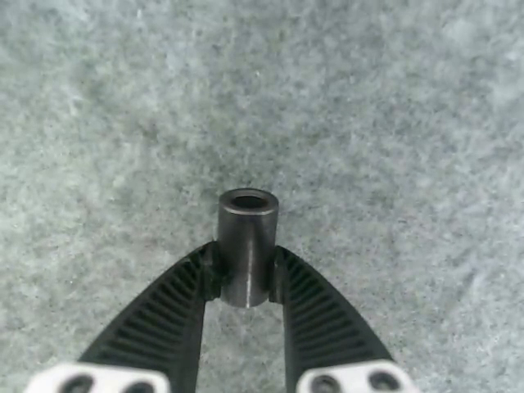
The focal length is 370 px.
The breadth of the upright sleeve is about 0.018 metres.
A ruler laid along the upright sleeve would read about 0.040 metres.
